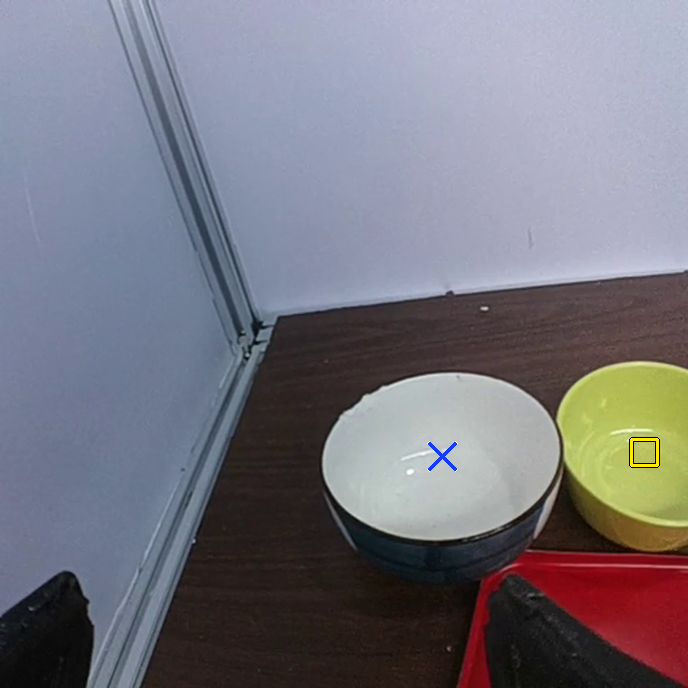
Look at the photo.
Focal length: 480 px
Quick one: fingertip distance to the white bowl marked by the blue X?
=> 7.0 inches
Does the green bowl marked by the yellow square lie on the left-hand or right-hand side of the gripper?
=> right
